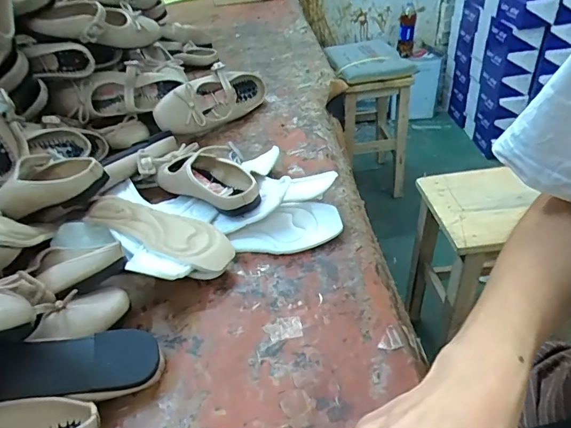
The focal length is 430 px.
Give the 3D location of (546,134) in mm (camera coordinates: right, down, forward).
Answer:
(183, -56, 300)

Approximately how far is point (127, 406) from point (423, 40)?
2200mm

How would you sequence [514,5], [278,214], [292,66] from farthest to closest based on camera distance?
1. [514,5]
2. [292,66]
3. [278,214]

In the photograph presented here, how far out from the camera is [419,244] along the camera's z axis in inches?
43.56

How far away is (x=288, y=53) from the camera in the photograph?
109.7 cm

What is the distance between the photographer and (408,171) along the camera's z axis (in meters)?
1.863

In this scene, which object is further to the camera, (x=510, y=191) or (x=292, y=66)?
(x=292, y=66)

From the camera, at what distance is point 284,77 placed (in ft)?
3.127

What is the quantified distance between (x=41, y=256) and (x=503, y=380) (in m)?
0.488

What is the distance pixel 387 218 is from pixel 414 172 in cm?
37.3

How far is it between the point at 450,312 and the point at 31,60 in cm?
93.2

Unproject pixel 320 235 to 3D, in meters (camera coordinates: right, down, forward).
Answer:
(0.044, 0.026, 0.534)

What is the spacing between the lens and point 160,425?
0.376 metres

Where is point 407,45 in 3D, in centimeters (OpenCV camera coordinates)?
(59.7, -82.7, 208.9)

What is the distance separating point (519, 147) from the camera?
1.039ft

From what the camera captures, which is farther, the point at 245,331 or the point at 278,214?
the point at 278,214

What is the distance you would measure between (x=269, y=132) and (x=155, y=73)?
248mm

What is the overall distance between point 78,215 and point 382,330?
45.7 cm

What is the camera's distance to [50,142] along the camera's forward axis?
2.130ft

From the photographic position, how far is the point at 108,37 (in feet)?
2.511

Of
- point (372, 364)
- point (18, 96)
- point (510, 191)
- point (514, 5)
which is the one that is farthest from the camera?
point (514, 5)

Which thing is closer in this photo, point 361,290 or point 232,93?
point 361,290

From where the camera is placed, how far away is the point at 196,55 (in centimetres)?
107.2
